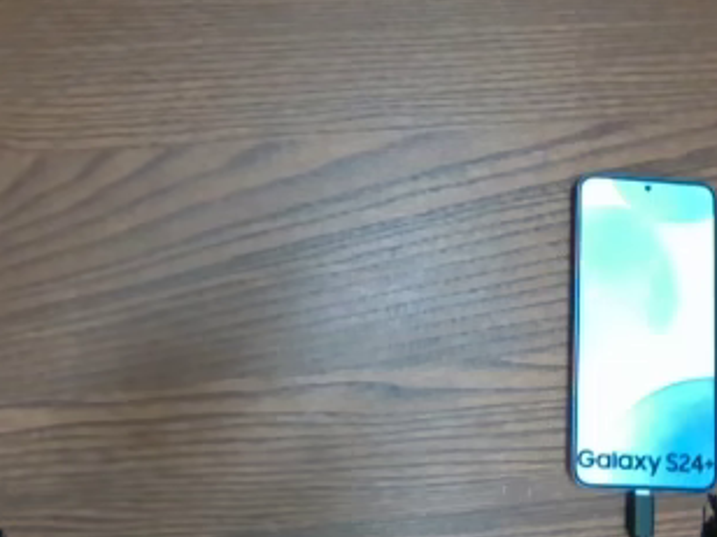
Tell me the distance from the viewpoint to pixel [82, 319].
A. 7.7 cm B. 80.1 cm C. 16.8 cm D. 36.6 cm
D

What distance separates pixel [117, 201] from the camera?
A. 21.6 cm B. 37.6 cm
B

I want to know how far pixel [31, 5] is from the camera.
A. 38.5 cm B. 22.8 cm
A

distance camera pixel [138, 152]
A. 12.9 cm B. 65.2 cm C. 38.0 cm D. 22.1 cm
C

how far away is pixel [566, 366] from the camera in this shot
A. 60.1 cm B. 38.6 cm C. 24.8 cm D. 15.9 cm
B

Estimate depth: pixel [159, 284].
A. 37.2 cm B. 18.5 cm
A

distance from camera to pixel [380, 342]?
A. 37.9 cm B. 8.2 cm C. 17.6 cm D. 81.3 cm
A

